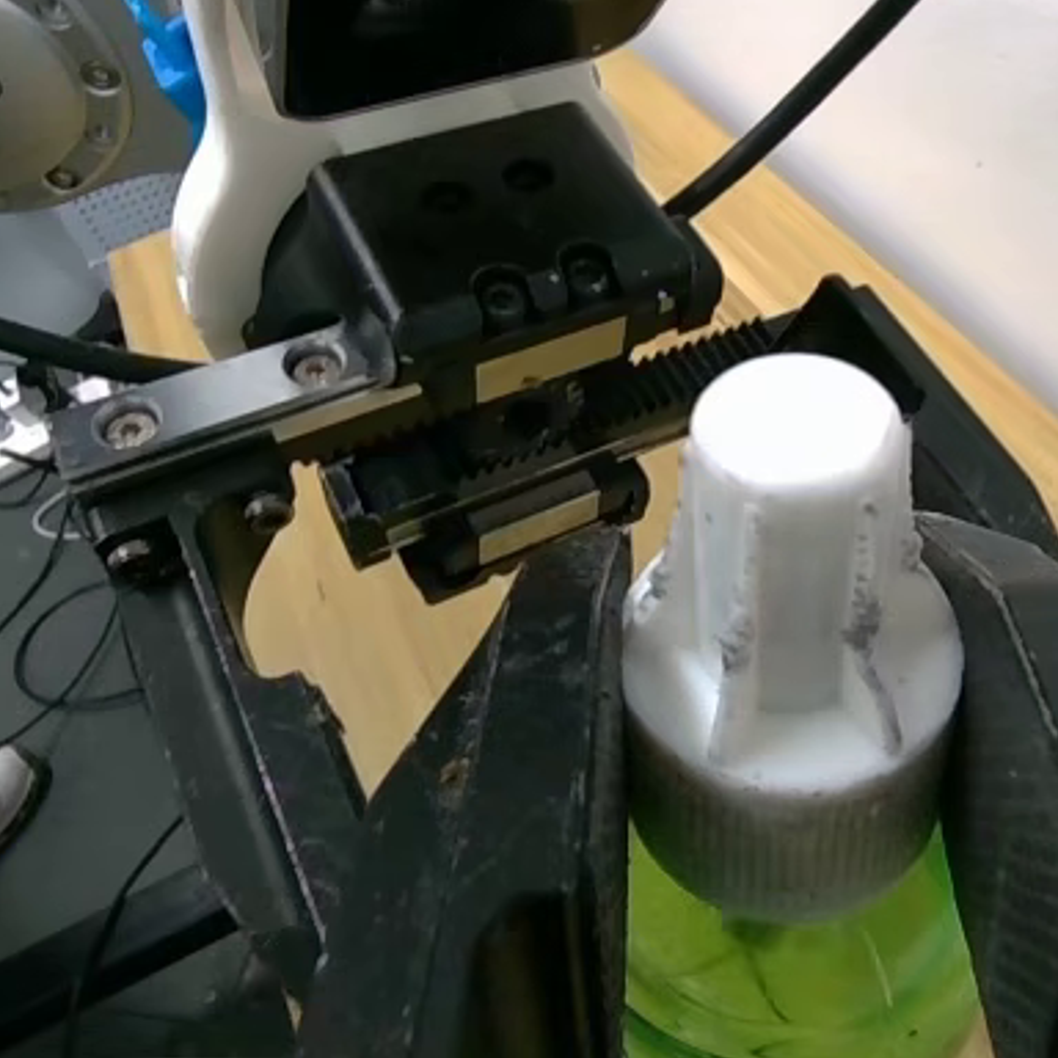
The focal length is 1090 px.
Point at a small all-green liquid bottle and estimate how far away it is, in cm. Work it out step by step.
Position in the image: (792, 637)
Opposite edges: (629, 733), (946, 730)
Apparent size = √((946 − 629)² + (733 − 730)²) = 317 px
Physical size ≈ 2.2 cm
Depth = focal length × physical size / apparent size = 1090 × 2.2 / 317 = 7.6 cm
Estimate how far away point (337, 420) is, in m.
0.121
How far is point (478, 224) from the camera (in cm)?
12.4
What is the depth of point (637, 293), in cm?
12.4
